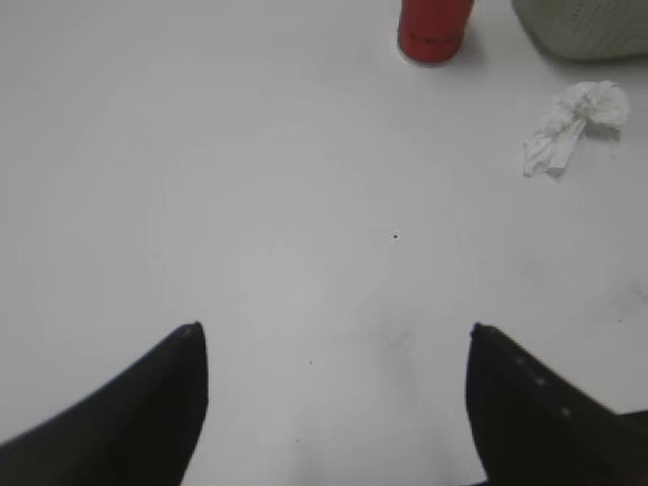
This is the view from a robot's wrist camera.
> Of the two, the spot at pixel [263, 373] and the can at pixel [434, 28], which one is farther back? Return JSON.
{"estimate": "can at pixel [434, 28]"}
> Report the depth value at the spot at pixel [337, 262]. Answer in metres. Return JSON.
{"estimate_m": 0.346}
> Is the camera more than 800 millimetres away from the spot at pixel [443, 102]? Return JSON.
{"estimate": false}
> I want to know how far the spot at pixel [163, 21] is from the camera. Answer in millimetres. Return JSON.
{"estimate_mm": 451}
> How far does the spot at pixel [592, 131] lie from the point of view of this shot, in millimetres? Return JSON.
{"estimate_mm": 388}
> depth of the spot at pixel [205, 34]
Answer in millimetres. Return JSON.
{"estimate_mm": 444}
